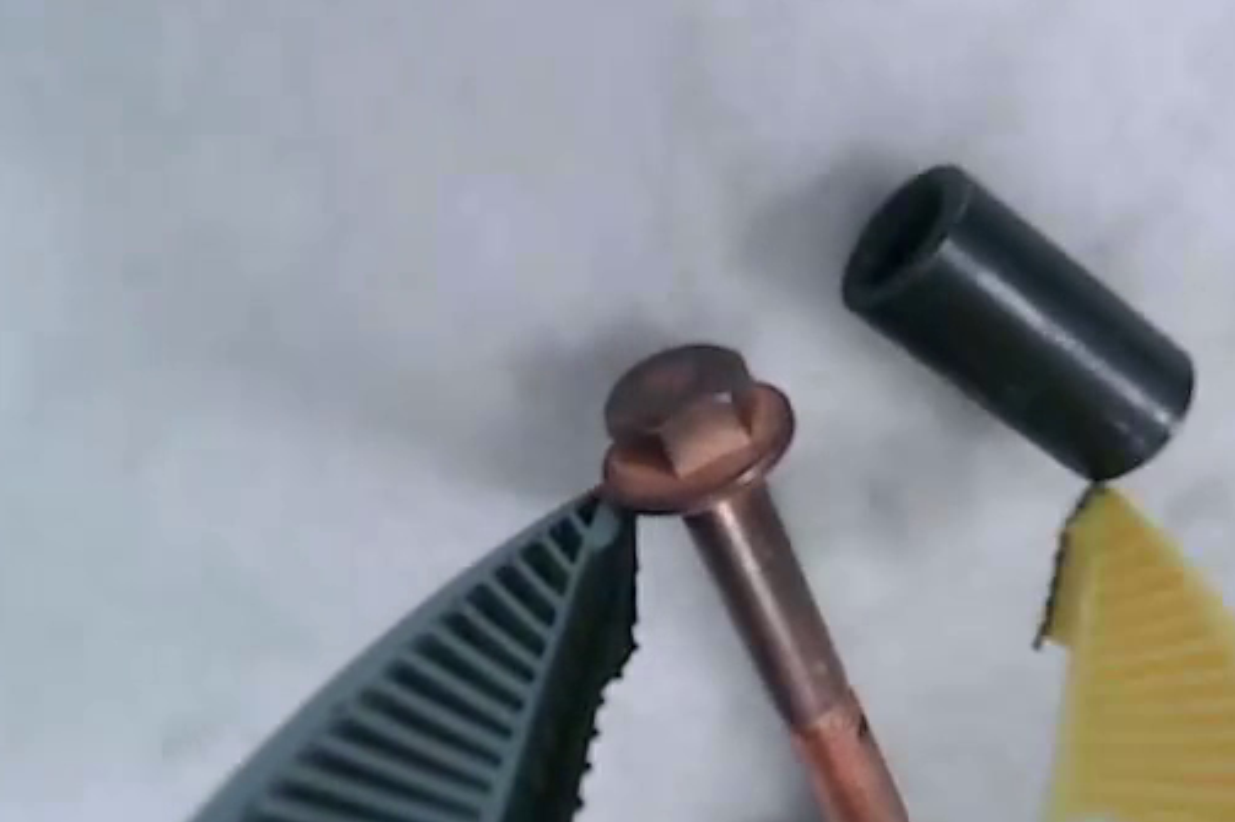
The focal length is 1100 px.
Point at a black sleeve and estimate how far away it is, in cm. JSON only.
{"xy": [1017, 359], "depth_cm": 11.5}
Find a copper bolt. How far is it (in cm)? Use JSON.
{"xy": [747, 565], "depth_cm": 11.9}
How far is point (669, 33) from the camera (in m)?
0.118
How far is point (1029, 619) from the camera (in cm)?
14.3
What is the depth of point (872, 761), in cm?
13.6
